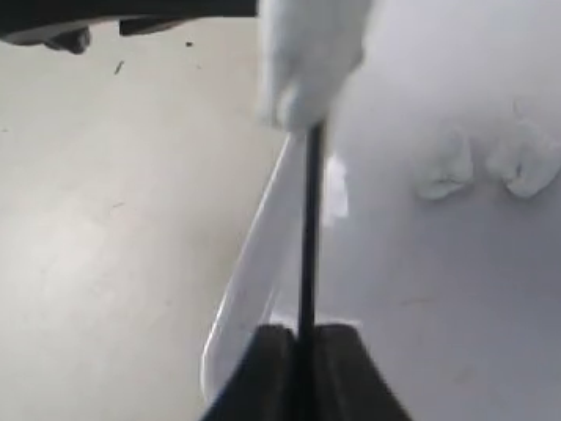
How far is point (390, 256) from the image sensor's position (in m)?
0.310

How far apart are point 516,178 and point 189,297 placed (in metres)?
0.147

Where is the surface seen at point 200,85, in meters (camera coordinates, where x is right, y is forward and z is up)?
(-0.040, 0.385, 0.062)

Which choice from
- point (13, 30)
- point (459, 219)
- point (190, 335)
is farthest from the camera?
point (190, 335)

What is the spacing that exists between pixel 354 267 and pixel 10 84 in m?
0.241

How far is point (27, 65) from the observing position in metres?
0.441

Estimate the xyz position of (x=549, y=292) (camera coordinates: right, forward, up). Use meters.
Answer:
(0.097, 0.280, -0.030)

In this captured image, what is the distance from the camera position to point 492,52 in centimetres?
32.5

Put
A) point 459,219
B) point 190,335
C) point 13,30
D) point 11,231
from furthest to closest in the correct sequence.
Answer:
point 11,231, point 190,335, point 459,219, point 13,30

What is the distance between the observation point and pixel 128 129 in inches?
15.46

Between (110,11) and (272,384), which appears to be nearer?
(272,384)

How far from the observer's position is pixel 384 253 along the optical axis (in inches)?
12.26

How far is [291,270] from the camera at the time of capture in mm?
326

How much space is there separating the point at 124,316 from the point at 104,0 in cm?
21.0

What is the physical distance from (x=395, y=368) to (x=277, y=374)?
0.203m

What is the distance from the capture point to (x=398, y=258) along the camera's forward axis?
0.308 meters

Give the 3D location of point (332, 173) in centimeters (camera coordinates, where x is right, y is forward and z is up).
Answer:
(2.3, 33.5, 1.6)

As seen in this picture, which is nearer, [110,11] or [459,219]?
[110,11]

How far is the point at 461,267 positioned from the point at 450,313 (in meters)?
0.018

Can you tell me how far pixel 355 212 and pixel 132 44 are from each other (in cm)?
16.9

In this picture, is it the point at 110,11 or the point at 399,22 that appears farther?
the point at 399,22

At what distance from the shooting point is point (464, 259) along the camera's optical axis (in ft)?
0.974

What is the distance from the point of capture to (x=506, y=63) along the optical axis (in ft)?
1.051
